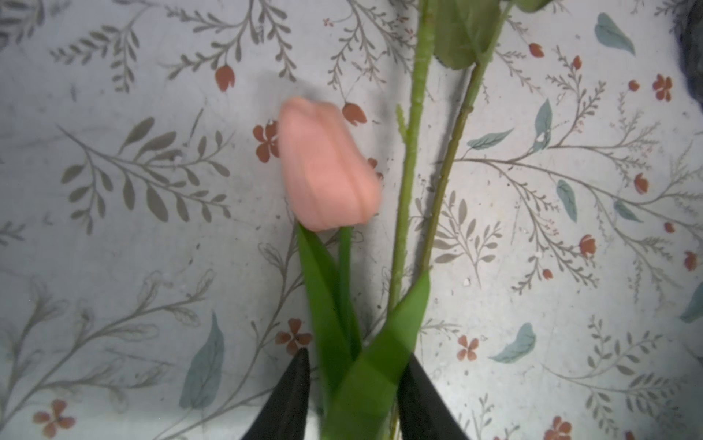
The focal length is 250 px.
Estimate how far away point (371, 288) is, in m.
0.112
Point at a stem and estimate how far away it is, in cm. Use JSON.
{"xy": [477, 75], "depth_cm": 12.4}
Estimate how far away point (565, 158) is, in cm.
13.5
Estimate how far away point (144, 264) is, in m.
0.096
